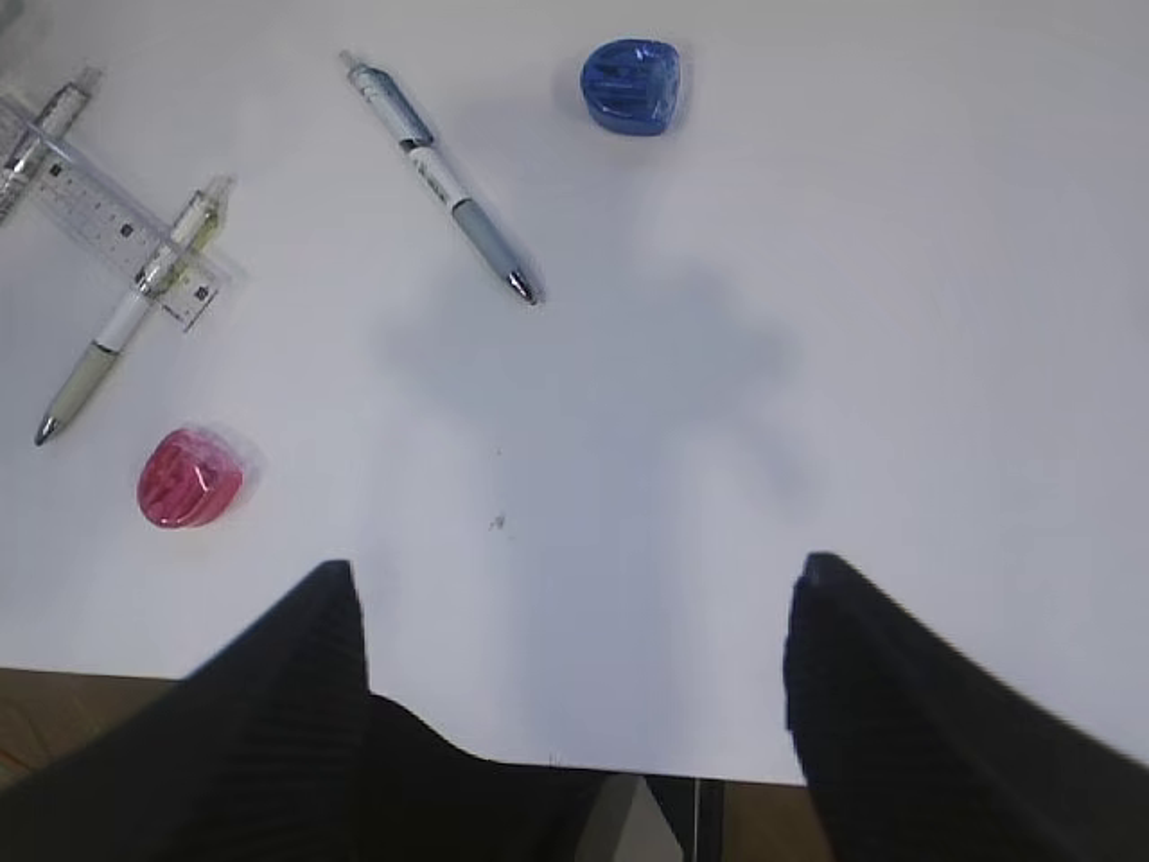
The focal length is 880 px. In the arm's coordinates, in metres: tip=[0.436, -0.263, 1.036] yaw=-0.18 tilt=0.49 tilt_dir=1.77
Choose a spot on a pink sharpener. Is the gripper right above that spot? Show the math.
Pink sharpener: pixel (189, 478)
Where the gripper would land: (671, 470)
Offset right in the image ≈ -0.208 m
Offset up in the image ≈ -0.004 m
Image right, in the arm's axes = (cos(yaw), sin(yaw)) = (cos(-0.18), sin(-0.18)) = (0.984, -0.179)
Image up, in the arm's axes = (-sin(yaw), cos(yaw)) = (0.179, 0.984)
Move = offset right × image right + offset up × image up = -0.208 × (0.984, -0.179) + (-0.004) × (0.179, 0.984) = (-0.205, 0.033) m
Target = tip + move = (0.436, -0.263) + (-0.205, 0.033) = (0.231, -0.230) m
Distance to move = √((-0.205)² + 0.033²) = 0.208 m
Lined up (within 0.02 m)? 0.208 ≥ 0.02, so no
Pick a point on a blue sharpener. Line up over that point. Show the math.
Blue sharpener: pixel (629, 87)
Where the gripper would land: (671, 470)
Offset right in the image ≈ -0.017 m
Offset up in the image ≈ 0.163 m
Image right, in the arm's axes = (cos(yaw), sin(yaw)) = (cos(-0.18), sin(-0.18)) = (0.984, -0.179)
Image up, in the arm's axes = (-sin(yaw), cos(yaw)) = (0.179, 0.984)
Move = offset right × image right + offset up × image up = -0.017 × (0.984, -0.179) + 0.163 × (0.179, 0.984) = (0.012, 0.163) m
Target = tip + move = (0.436, -0.263) + (0.012, 0.163) = (0.448, -0.100) m
Distance to move = √(0.012² + 0.163²) = 0.163 m
Lined up before moving (within 0.02 m)? 0.163 ≥ 0.02, so no
